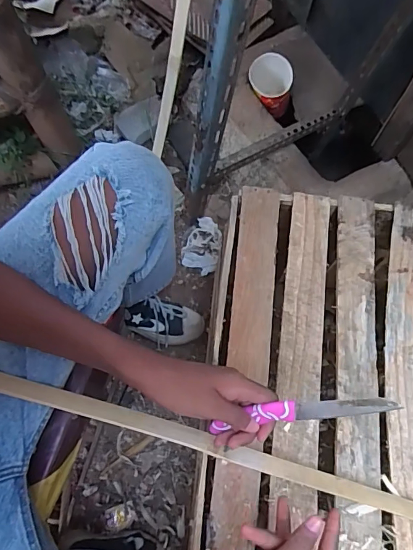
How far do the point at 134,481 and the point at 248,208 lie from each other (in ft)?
1.86

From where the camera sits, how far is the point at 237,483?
523 mm

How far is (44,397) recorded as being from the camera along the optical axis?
18.24 inches

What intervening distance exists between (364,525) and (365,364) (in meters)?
0.20

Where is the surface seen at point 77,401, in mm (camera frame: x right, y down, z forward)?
(-145, 144, 467)

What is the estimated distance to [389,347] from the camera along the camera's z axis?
0.59 m

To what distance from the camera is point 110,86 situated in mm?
1067

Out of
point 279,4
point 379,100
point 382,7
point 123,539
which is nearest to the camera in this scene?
point 123,539

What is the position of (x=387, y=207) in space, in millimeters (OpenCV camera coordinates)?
(288, -105, 687)

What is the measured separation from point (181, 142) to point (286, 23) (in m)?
0.41

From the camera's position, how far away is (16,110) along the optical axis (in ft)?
2.64

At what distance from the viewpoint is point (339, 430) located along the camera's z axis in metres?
0.55

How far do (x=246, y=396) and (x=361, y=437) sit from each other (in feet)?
0.83

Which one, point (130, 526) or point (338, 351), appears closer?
point (338, 351)

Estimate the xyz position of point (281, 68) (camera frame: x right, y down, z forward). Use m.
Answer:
(0.166, -0.451, 0.975)

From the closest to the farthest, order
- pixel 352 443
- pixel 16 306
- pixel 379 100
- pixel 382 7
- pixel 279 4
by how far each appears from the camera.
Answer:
1. pixel 16 306
2. pixel 352 443
3. pixel 382 7
4. pixel 379 100
5. pixel 279 4

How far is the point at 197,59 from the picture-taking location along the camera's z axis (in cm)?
111.7

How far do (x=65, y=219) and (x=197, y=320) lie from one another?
50.3 centimetres

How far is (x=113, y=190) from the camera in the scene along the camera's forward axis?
1.389ft

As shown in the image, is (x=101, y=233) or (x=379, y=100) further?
(x=379, y=100)

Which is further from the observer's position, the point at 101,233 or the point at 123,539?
the point at 123,539

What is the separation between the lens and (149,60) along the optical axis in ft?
3.63

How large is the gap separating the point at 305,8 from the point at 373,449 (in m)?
0.95
